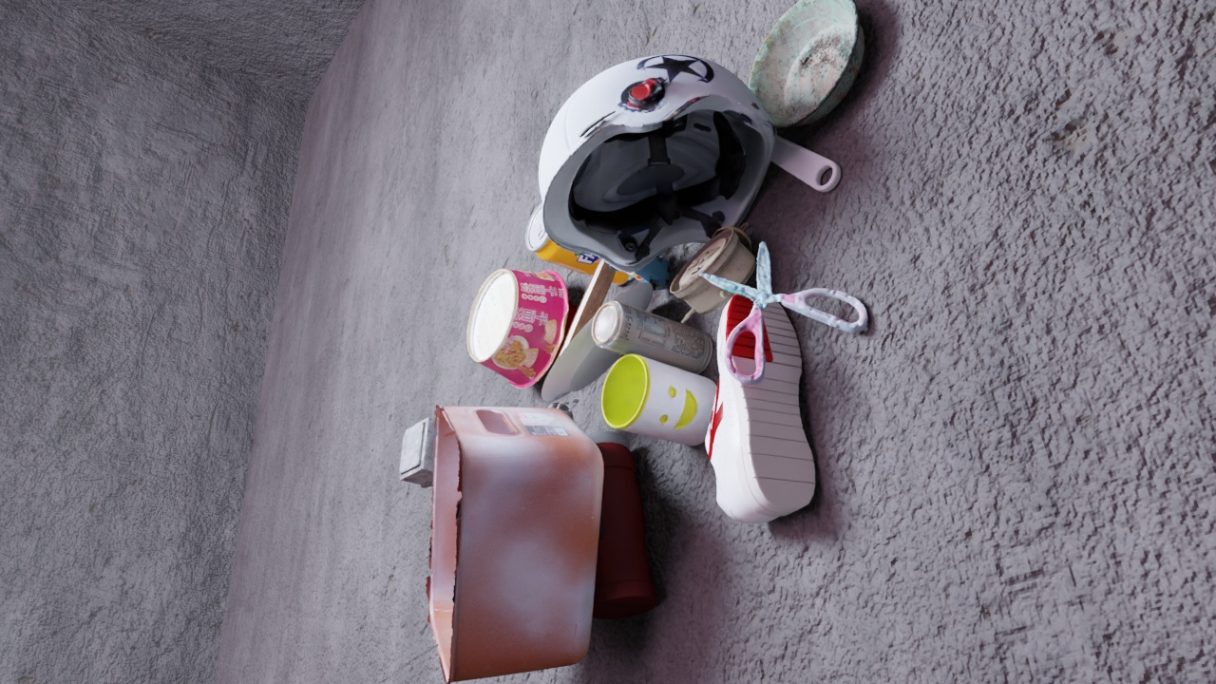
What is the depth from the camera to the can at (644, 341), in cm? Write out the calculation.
Edge pixels: (591, 319), (710, 360)
Real size across the view ≈ 14.0 cm
Apparent size = √((710 - 591)² + (360 - 319)²) = 126 px
Focal length ≈ 870 px
Depth = focal length × real size / apparent size = 870 × 14.0 / 126 = 96.7 cm
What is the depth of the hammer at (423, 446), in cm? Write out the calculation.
Edge pixels: (401, 480), (563, 402)
Real size across the view ≈ 23.6 cm
Apparent size = √((563 - 401)² + (480 - 402)²) = 180 px
Depth = focal length × real size / apparent size = 870 × 23.6 / 180 = 114.1 cm
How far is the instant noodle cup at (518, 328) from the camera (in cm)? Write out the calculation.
Edge pixels: (519, 270), (519, 388)
Real size across the view ≈ 16.8 cm
Apparent size = 388 - 270 = 118 px
Depth = focal length × real size / apparent size = 870 × 16.8 / 118 = 123.9 cm
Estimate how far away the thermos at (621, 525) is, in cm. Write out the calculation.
Edge pixels: (623, 433), (623, 617)
Real size across the view ≈ 20.8 cm
Apparent size = 617 - 433 = 184 px
Depth = focal length × real size / apparent size = 870 × 20.8 / 184 = 98.3 cm
